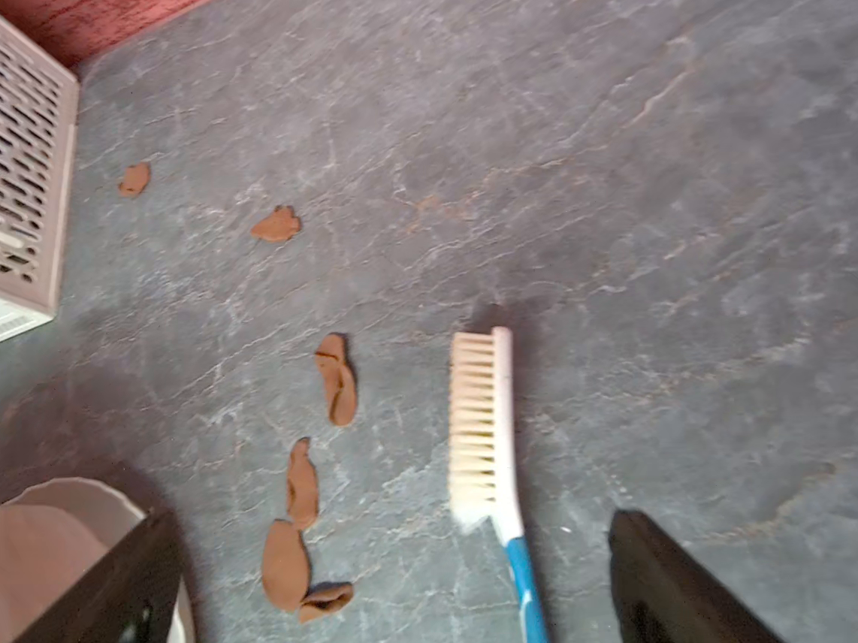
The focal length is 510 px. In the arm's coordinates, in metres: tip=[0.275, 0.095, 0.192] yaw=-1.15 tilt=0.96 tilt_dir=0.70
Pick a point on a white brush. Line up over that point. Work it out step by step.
White brush: at (481, 354)
Spot straight below the gripper: (515, 530)
Error right in the picture: about -0.009 m
Error up in the picture: about 0.074 m
Picture right, in the arm's axes = (cos(yaw), sin(yaw)) = (cos(-1.15), sin(-1.15)) = (0.408, -0.913)
Picture up, in the arm's axes = (-sin(yaw), cos(yaw)) = (0.913, 0.408)
Move = error right * picture right + error up * picture up = -0.009 * (0.408, -0.913) + 0.074 * (0.913, 0.408) = (0.064, 0.038) m
New position = tip + move = (0.275, 0.095) + (0.064, 0.038) = (0.339, 0.133) m
Length of the move = sqrt(0.064^2 + 0.038^2) = 0.074 m
Lined up before the move (within 0.02 m)? 0.074 >= 0.02, so no
